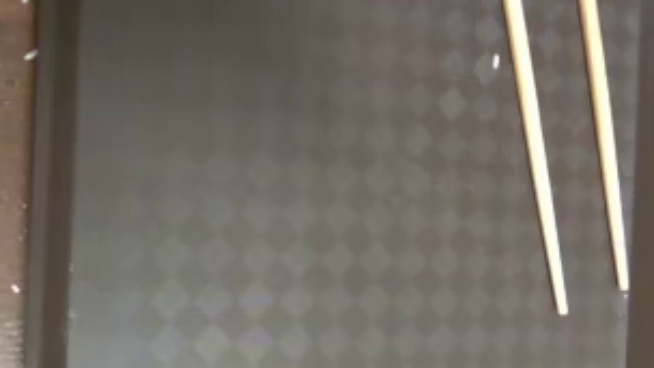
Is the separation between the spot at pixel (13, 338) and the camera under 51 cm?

Yes.

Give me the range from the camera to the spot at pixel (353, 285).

29.8 cm.

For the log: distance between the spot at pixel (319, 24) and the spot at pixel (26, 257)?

15.0 cm.

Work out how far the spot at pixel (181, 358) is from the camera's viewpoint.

26.6 cm.

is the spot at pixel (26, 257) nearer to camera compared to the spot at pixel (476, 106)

Yes.

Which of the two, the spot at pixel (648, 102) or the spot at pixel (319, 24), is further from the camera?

The spot at pixel (648, 102).

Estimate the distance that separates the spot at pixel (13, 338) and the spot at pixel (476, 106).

22.0 cm.

